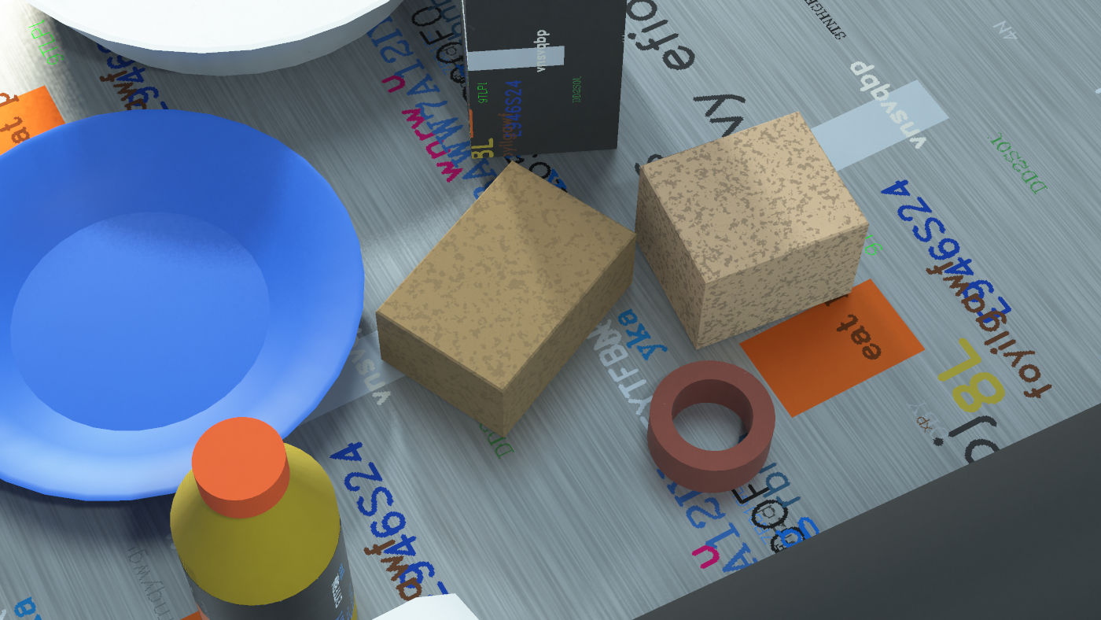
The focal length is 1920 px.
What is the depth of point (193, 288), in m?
0.795
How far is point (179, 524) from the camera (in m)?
0.636
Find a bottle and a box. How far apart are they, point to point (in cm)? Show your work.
Bottle: pixel (260, 529), depth ~ 62.1 cm
Box: pixel (749, 229), depth ~ 75.6 cm
Offset across the image ~ 20.1 cm
Depth offset = 75.6 - 62.1 = 13.5 cm
Straight-line distance = sqrt(offset across the image**2 + depth offset**2) = sqrt(20.1**2 + 13.5**2) = 24.2 cm
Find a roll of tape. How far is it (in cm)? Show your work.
Pixel: (723, 392)
Opposite edges: (703, 492), (719, 361)
Apparent size = sqrt((719 - 703)**2 + (492 - 361)**2) = 132 px
Actual size ~ 5.3 cm
Distance = focal length * actual size / apparent size = 1920 * 5.3 / 132 = 77.1 cm
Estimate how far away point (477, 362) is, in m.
0.738
